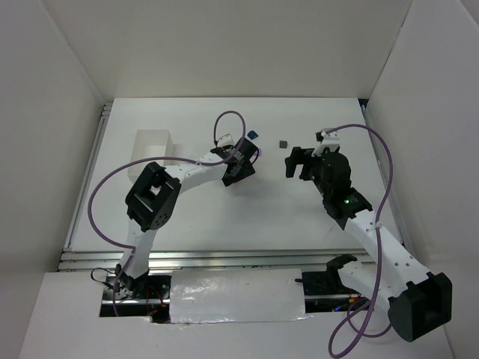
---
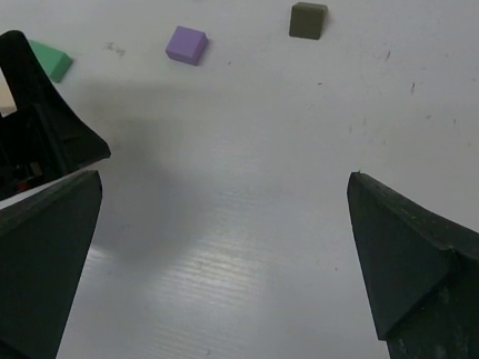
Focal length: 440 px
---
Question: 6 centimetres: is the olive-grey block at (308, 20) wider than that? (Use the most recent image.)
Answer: No

